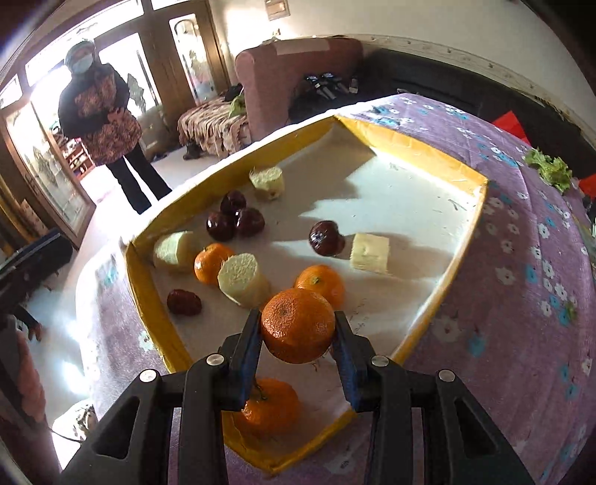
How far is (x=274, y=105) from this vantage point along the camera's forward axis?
109.5 centimetres

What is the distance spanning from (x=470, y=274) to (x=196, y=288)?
0.798ft

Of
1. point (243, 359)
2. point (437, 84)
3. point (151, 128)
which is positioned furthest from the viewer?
point (151, 128)

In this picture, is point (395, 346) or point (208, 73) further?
point (208, 73)

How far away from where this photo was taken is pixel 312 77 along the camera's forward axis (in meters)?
1.04

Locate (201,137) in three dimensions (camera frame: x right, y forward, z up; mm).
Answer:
(-867, 1789, 1114)

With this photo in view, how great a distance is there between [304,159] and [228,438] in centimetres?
29.6

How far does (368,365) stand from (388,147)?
273 millimetres

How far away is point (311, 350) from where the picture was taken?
0.09 meters

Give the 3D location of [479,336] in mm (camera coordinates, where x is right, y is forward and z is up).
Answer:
(144, 128, -62)

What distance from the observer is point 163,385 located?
62 mm

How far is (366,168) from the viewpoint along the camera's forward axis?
0.840ft

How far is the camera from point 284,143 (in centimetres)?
25.8

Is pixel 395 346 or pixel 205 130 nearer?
pixel 395 346

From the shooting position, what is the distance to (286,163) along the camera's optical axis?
0.898 feet

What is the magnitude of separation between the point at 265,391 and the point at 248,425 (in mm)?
23

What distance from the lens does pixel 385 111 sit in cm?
37.3

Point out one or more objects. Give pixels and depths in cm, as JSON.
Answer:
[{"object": "yellow-rimmed tray", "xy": [458, 255], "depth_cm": 12.9}]
